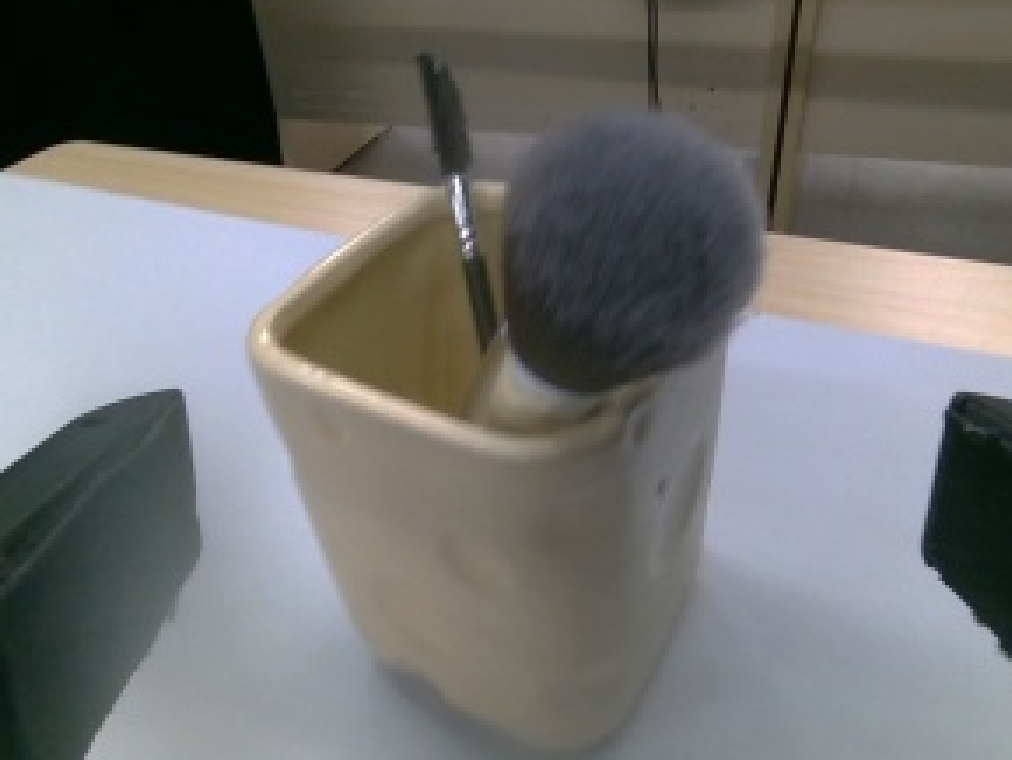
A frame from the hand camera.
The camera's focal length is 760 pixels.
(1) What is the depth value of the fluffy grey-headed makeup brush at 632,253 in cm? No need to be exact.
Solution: 9
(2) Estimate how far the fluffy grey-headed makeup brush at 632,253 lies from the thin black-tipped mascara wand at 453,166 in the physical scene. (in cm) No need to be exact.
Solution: 11
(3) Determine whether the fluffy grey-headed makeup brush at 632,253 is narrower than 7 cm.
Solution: yep
